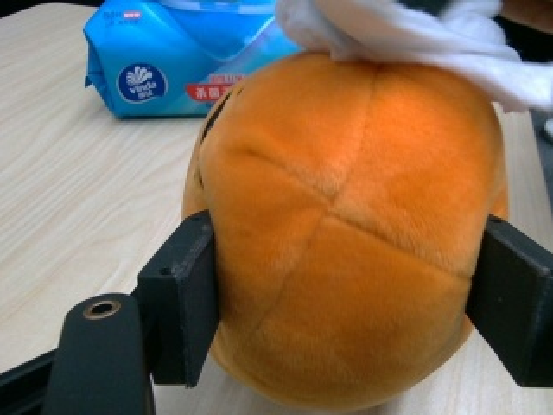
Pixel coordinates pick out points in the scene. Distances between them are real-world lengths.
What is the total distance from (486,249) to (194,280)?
64 mm

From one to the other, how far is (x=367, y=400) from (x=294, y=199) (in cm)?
4.7

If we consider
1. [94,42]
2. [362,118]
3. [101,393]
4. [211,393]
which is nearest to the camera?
[101,393]

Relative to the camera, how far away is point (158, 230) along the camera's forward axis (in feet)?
0.73

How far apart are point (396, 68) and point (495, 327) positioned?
0.197 ft

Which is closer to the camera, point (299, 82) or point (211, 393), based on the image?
point (299, 82)

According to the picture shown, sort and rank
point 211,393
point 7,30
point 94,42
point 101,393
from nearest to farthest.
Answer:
point 101,393
point 211,393
point 94,42
point 7,30

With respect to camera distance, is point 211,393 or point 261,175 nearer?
point 261,175

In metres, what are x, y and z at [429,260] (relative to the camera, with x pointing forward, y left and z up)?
(0.070, -0.030, -0.010)

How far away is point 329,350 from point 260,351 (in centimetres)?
1.5

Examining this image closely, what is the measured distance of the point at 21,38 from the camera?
0.43m

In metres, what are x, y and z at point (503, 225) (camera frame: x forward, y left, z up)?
(0.085, -0.054, -0.004)

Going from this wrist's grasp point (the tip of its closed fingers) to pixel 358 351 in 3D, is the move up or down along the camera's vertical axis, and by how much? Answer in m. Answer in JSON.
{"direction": "down", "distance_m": 0.022}

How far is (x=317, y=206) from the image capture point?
0.07m

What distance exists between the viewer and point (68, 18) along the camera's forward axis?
1.567 feet

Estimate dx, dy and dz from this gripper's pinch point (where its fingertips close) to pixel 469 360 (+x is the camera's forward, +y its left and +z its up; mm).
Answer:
(47, -67, -61)

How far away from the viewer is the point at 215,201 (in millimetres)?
84

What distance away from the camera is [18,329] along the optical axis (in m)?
0.18

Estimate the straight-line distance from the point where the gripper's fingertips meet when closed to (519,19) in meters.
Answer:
0.12

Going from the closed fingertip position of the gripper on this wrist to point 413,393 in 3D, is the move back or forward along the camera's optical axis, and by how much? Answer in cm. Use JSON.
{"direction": "forward", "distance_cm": 3.9}

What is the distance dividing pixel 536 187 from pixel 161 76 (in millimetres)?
273

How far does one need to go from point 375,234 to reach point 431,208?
12 millimetres

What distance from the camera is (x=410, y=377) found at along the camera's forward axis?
0.08 metres

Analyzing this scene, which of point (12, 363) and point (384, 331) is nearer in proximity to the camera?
point (384, 331)

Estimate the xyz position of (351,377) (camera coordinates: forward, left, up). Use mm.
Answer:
(77, -16, -35)

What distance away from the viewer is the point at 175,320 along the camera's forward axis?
0.07 m

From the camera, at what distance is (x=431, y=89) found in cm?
7.2
